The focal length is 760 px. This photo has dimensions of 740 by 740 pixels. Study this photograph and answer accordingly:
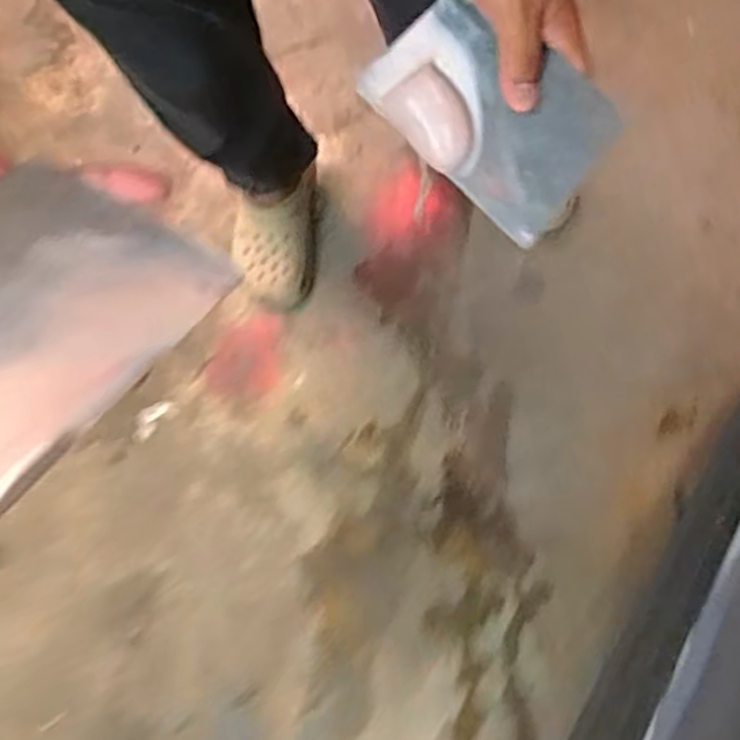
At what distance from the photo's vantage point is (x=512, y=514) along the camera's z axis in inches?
45.34

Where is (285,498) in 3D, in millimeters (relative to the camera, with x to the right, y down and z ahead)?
(-113, 179, 1205)

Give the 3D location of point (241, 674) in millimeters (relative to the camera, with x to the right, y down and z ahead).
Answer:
(-162, 406, 1169)

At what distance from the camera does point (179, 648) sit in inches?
46.45

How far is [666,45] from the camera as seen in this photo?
50.47 inches

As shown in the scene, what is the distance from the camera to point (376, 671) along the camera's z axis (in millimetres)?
1152

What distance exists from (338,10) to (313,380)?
25.58 inches

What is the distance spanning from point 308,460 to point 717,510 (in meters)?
0.634

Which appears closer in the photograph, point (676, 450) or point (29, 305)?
point (29, 305)

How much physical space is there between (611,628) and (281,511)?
506mm

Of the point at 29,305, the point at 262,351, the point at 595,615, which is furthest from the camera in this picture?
the point at 262,351

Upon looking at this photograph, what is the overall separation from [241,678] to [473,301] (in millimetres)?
621

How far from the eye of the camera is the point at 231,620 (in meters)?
1.184

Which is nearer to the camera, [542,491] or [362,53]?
[542,491]

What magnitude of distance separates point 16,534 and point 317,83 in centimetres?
82.9

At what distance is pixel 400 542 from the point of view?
3.828 ft

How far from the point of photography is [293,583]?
46.73 inches

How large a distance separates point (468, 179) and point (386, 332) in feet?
2.548

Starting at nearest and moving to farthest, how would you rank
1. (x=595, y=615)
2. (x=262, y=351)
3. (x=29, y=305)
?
1. (x=29, y=305)
2. (x=595, y=615)
3. (x=262, y=351)

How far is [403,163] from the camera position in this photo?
126.5 centimetres

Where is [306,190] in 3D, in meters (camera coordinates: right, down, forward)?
(-0.098, -0.306, 1.278)

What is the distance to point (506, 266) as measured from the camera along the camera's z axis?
4.017 feet

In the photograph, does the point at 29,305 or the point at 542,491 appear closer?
the point at 29,305
